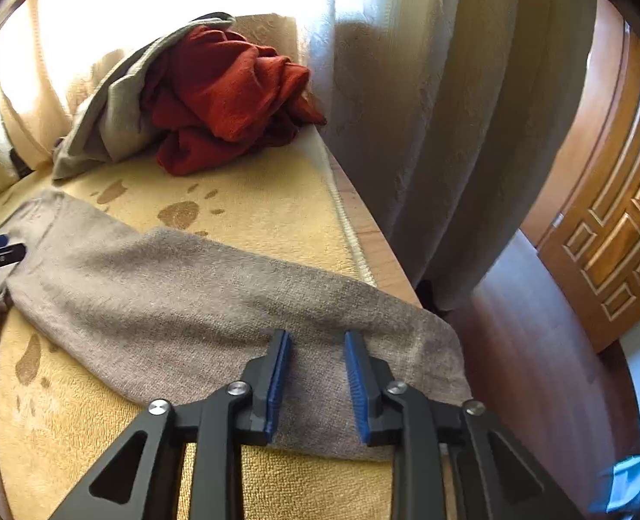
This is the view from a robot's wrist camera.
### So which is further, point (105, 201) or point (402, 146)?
Point (402, 146).

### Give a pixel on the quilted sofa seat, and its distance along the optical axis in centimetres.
I don't see any quilted sofa seat in this image.

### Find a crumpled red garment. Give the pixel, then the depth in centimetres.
(230, 97), 18.6 centimetres

